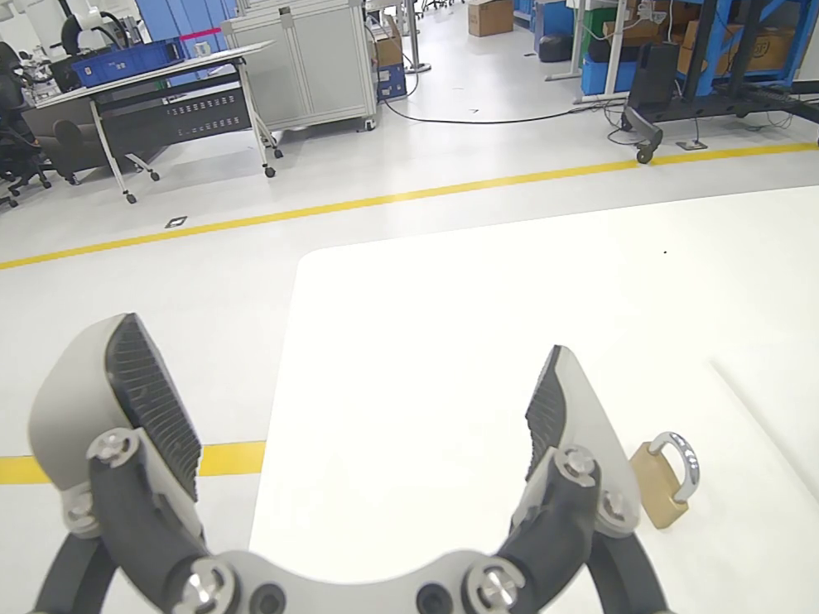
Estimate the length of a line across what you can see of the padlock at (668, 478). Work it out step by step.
True size ≈ 5.1 cm
Opposite edges: (656, 437), (680, 517)
Size in pixels = √((680 − 656)² + (517 − 437)²) = 84 px
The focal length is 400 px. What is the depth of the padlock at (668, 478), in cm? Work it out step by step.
Depth = focal length × true size ÷ size in pixels = 400 × 5.1 ÷ 84 = 24.3 cm
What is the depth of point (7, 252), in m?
2.615
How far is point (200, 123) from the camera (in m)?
2.649
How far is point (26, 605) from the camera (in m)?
0.966
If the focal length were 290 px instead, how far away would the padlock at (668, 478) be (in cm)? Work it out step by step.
Depth = focal length × true size ÷ size in pixels = 290 × 5.1 ÷ 84 = 17.6 cm
